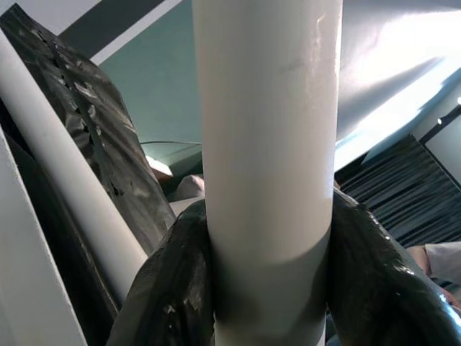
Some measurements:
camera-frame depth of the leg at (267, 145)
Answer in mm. The camera is 60 mm from the leg at (267, 145).
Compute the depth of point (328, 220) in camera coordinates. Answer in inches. 2.7 in, roughly.
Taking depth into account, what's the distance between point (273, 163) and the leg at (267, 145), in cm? Looks like 0.4 cm.
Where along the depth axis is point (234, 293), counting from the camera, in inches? 2.8 in, roughly.
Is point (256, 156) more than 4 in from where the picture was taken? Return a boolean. False
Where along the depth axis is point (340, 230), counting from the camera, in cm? About 6.8 cm from the camera.
